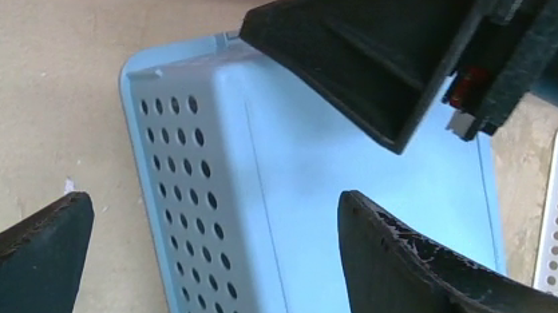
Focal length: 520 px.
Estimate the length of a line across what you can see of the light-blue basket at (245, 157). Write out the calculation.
Physical span ≈ 20.4 cm
Edges: (159, 262), (492, 189)
Apparent span = √((492 - 159)² + (262 - 189)²) = 341 px
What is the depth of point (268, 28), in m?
0.196
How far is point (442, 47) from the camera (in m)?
0.162
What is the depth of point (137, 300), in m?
0.281
